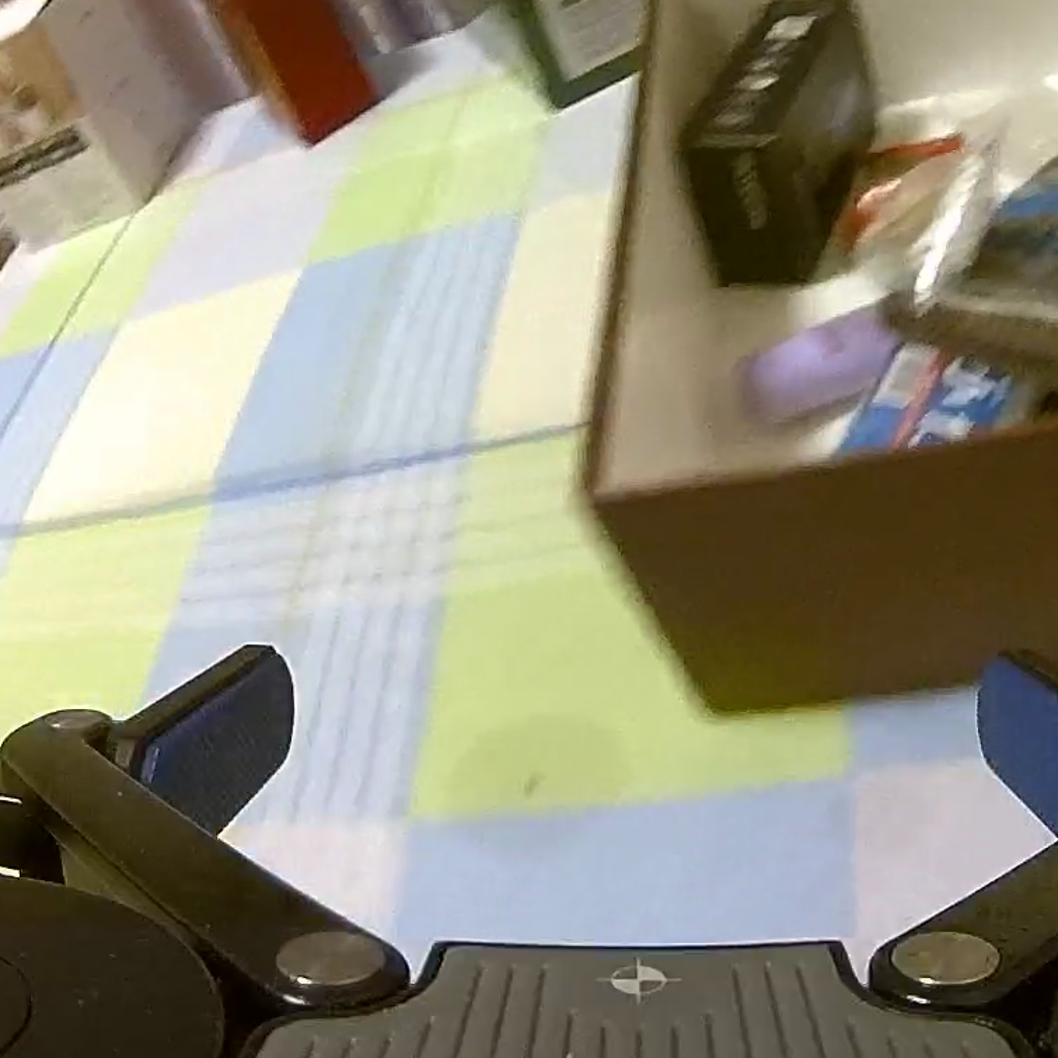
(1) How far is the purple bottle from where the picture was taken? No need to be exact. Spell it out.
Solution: three hundred seventy-nine millimetres
